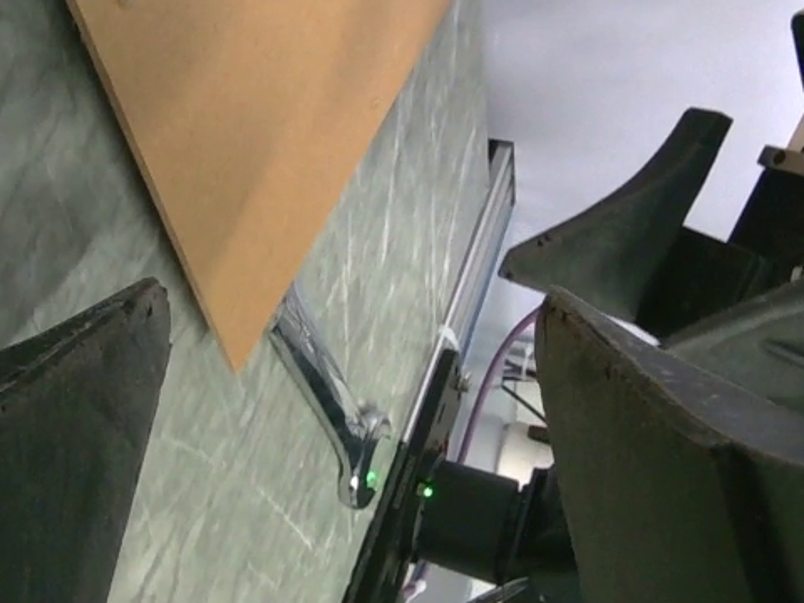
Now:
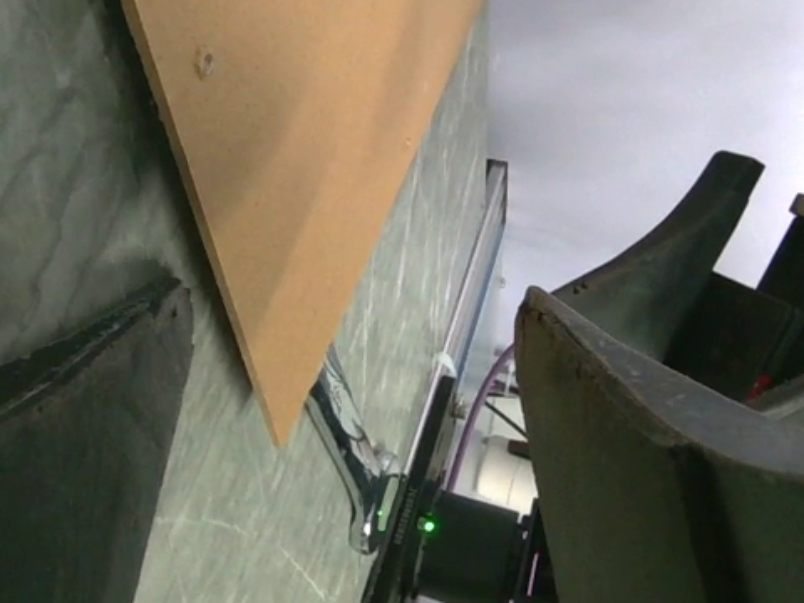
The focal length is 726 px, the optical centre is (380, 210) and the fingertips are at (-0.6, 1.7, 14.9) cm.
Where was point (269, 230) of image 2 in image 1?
[209, 160]
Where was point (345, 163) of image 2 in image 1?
[299, 109]
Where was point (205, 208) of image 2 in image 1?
[132, 125]
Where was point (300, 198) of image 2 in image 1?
[245, 136]
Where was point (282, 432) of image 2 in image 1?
[237, 358]
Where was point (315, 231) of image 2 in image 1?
[266, 171]
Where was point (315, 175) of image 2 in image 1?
[263, 116]
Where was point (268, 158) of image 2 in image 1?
[204, 90]
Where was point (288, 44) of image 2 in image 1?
out of view
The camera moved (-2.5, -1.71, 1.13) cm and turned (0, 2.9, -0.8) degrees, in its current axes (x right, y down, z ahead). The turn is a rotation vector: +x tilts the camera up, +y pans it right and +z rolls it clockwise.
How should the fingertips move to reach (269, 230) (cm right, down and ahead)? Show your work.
In image 1: (209, 160)
Lens distortion: small
Corrected for the turn = (209, 160) rotated by (0, -2.9, 0.8) degrees = (170, 157)
Parallax in x = 170 - 269 = -99 px
Pixels from centre = 170 - 380 = -210 px
Depth = (focal length · move right - pixels from centre · move ahead) / parallax = (726 · (-2.5) - (-210) · 1.13) / (-99) = (-1815 - (-237.3)) / (-99) = -1577.7 / (-99) = 15.9 cm
Right of the camera = (x - centre x) · depth / focal length = (269 - 380) · 15.9 / 726 = -2.4 cm
Down from the camera = (y - centre y) · depth / focal length = (230 - 210) · 15.9 / 726 = 0.4 cm
Offset = (right, down, depth) - fingertips = (-2.4, 0.4, 15.9) - (-0.6, 1.7, 14.9) = (-1.8, -1.3, 1.0) cm
Would closing now pinch that exact spot? no
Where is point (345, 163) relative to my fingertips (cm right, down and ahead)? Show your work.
In image 1: (299, 109)
Lens distortion: small
Corrected for the turn = (299, 109) rotated by (0, -2.9, 0.8) degrees = (263, 107)
Parallax in x = 263 - 345 = -82 px
Pixels from centre = 263 - 380 = -117 px
Depth = (focal length · move right - pixels from centre · move ahead) / parallax = (726 · (-2.5) - (-117) · 1.13) / (-82) = (-1815 - (-132.21)) / (-82) = -1682.79 / (-82) = 20.5 cm
Right of the camera = (x - centre x) · depth / focal length = (345 - 380) · 20.5 / 726 = -1.0 cm
Down from the camera = (y - centre y) · depth / focal length = (163 - 210) · 20.5 / 726 = -1.3 cm
Offset = (right, down, depth) - fingertips = (-1.0, -1.3, 20.5) - (-0.6, 1.7, 14.9) = (-0.4, -3.0, 5.6) cm
Would closing now pinch that exact spot? no
